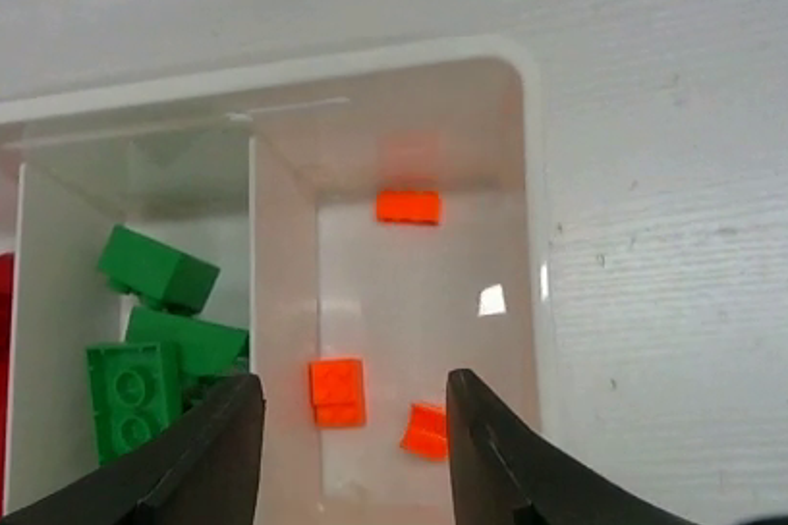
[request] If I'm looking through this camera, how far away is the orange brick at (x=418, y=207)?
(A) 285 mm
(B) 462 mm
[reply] A
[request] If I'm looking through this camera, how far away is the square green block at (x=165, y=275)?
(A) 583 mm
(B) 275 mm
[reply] B
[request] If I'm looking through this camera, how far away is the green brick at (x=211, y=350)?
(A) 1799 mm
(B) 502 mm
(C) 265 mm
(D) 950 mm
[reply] C
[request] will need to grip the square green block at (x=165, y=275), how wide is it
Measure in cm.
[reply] 2.1 cm
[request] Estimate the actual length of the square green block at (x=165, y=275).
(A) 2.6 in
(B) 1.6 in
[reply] B
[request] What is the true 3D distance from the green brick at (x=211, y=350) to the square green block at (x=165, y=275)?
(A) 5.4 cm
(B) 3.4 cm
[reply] B
